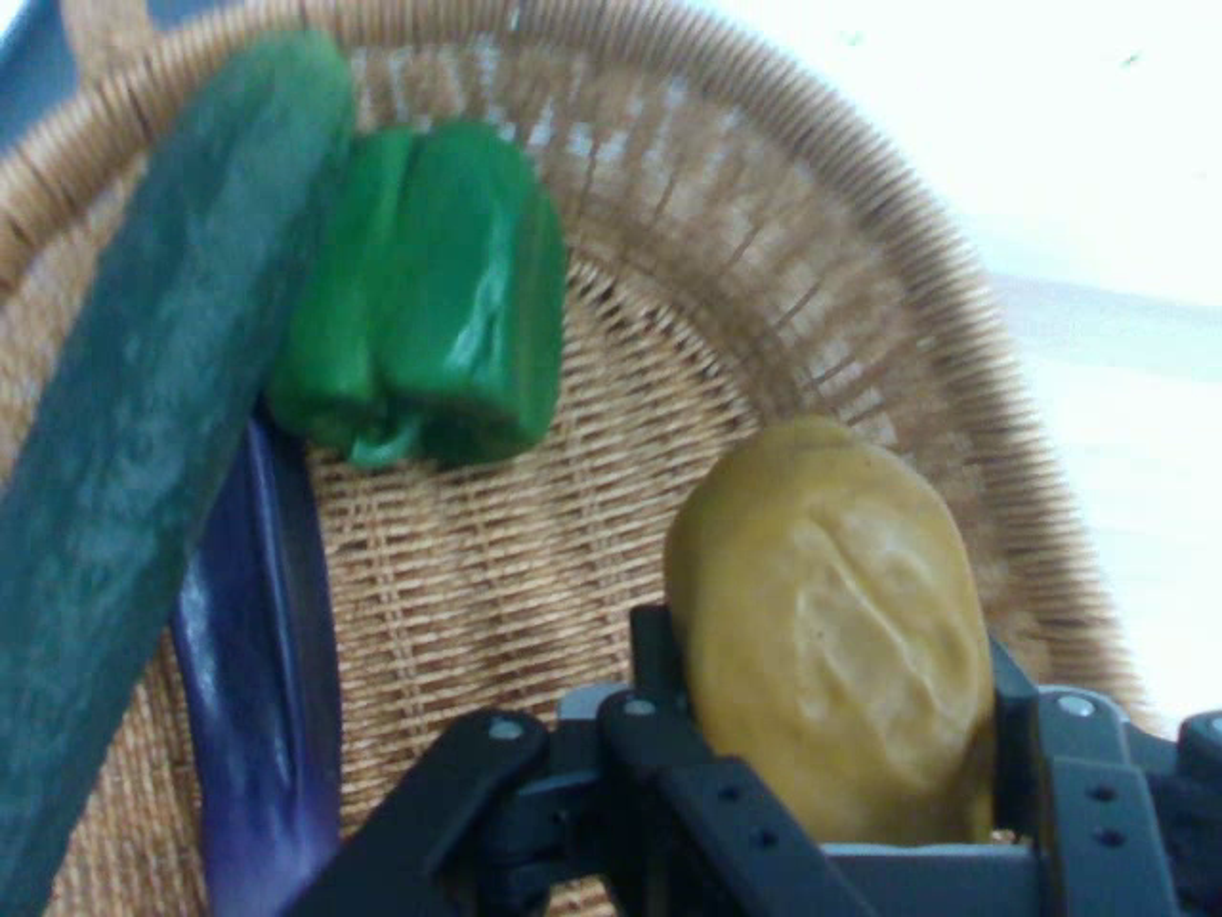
<question>Verify: width of the green bell pepper at (422, 289) > 0.1 metres? Answer yes or no.</question>
<answer>no</answer>
<question>Tell me the distance between the camera and the purple eggplant at (260, 707). Measure in m. Digits only.</question>
<answer>0.284</answer>
<question>Range to the wicker basket at (841, 289), in m? Digits only.</question>
<answer>0.296</answer>
<question>Which would the camera see as farther away: the yellow-brown potato at (835, 619) or the green bell pepper at (422, 289)?</question>
<answer>green bell pepper</answer>
